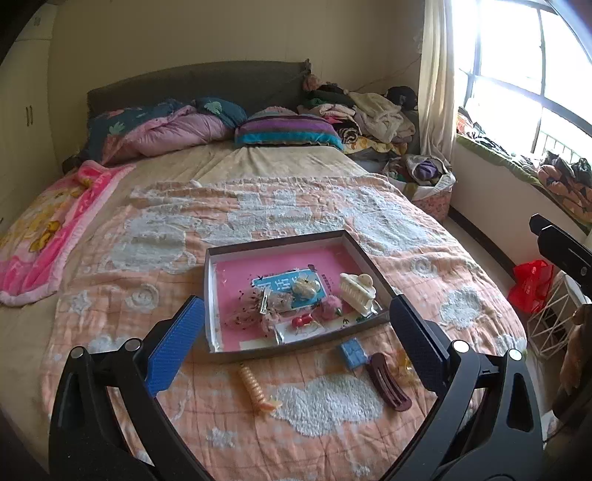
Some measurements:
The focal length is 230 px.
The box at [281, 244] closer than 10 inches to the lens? no
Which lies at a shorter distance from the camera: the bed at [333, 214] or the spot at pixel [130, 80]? the bed at [333, 214]
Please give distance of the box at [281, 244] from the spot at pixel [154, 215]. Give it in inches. 15.5 inches
